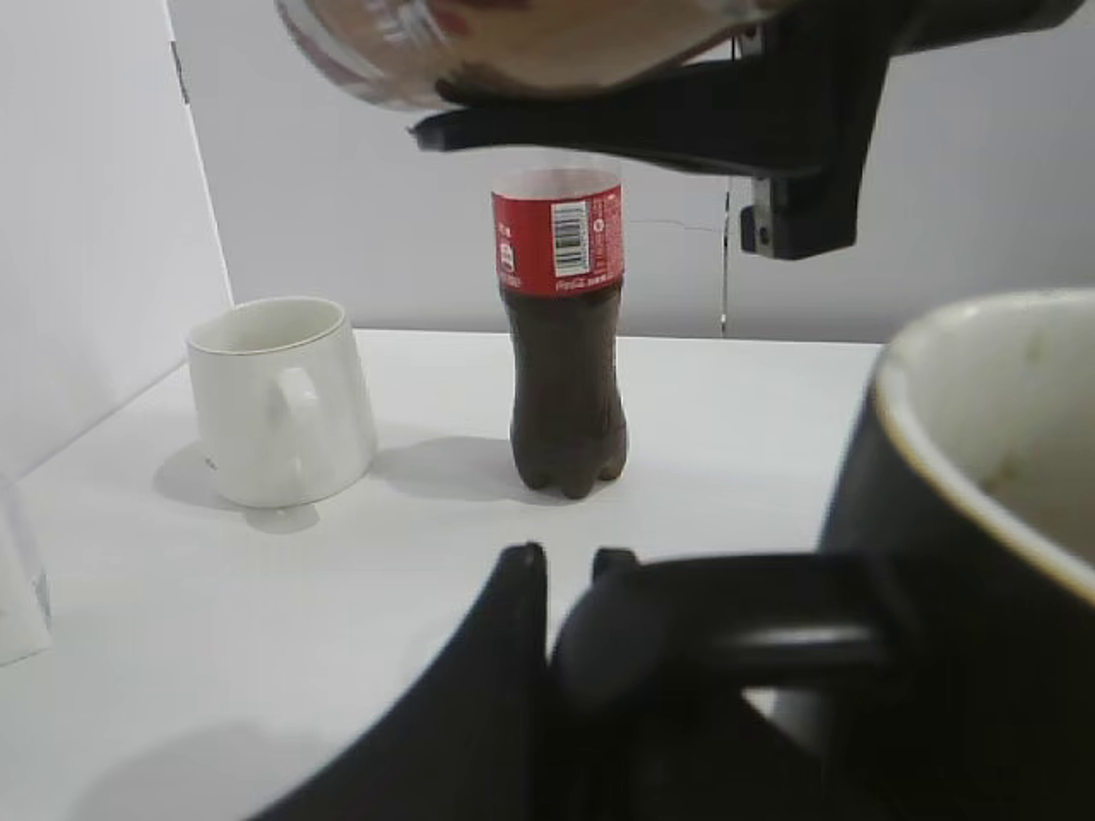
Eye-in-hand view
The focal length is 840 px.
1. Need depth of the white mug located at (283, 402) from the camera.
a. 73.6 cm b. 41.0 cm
b
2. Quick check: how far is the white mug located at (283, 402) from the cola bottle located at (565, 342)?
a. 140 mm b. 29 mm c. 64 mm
a
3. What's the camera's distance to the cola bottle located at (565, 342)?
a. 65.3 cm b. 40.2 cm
b
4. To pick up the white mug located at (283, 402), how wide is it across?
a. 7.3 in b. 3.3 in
b
